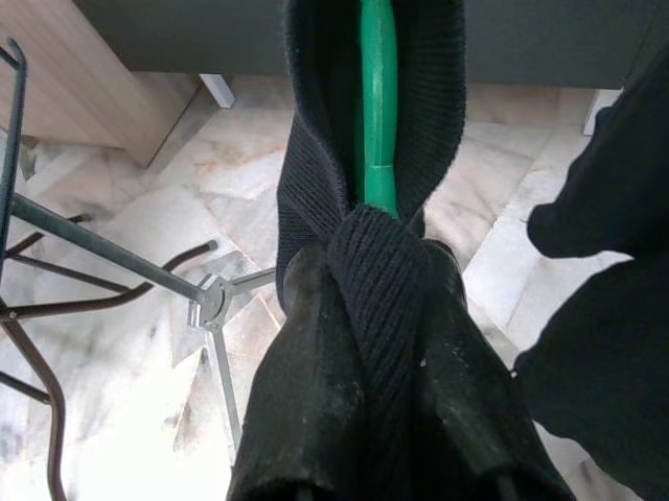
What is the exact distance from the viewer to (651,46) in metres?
0.612

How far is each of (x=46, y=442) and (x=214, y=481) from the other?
15.98 inches

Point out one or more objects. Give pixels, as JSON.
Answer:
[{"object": "hanger", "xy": [376, 94]}]

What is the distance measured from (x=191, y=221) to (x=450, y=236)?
2.129 ft

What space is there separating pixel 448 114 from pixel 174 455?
904 millimetres

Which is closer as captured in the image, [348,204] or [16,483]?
[348,204]

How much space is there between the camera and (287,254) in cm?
11.3

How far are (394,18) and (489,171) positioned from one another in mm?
923

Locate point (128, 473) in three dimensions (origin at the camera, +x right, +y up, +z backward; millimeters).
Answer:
(-400, -434, -810)

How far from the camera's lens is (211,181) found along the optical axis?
1.141 metres

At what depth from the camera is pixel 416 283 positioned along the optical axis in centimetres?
6.5

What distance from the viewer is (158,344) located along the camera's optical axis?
0.937 meters

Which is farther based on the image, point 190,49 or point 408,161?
point 190,49

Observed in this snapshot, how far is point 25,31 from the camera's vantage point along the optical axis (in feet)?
2.897

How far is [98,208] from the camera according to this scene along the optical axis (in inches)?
47.55

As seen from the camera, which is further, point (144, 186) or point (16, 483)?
point (144, 186)

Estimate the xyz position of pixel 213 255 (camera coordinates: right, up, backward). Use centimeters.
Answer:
(-29.1, -1.0, -102.3)

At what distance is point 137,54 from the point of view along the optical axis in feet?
3.331
